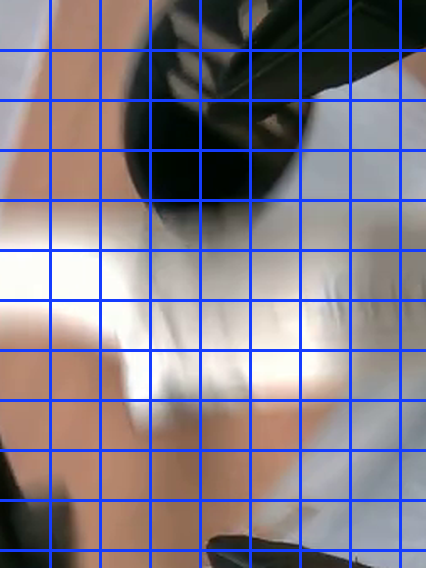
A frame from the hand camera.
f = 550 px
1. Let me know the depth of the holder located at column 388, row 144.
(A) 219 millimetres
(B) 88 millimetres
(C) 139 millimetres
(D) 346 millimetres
D
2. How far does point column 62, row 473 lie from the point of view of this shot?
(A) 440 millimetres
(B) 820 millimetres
B
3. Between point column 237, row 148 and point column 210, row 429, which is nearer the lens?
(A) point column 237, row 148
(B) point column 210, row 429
A
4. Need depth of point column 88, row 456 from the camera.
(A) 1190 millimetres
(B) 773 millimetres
B
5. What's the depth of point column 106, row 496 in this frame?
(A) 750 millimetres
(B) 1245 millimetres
A
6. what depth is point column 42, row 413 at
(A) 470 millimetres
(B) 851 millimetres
B
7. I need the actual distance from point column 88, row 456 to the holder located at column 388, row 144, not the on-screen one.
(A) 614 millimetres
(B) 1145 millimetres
A
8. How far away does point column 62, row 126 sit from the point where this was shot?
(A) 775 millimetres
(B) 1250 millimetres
A
